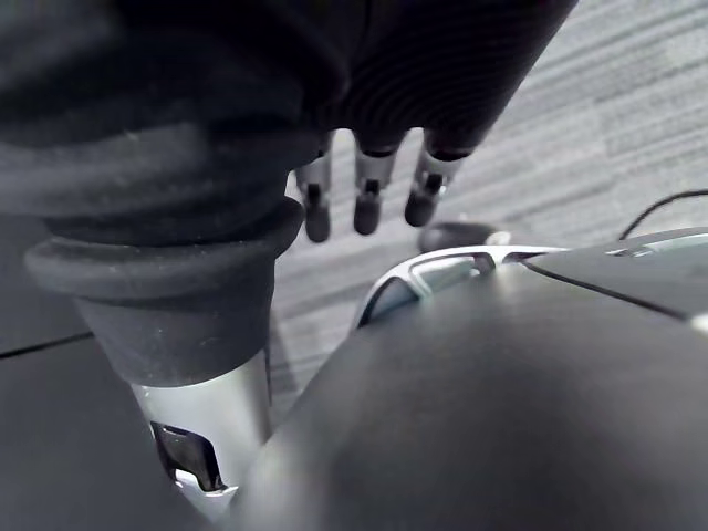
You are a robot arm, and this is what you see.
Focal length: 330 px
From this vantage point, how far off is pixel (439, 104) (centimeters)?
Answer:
11.1 centimeters
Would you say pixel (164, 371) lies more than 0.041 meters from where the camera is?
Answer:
Yes
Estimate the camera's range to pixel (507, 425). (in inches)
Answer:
2.7 inches
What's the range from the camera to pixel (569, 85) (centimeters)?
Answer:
45.9 centimeters
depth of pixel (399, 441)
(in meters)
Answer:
0.074 meters
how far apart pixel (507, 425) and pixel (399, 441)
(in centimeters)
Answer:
2.2 centimeters
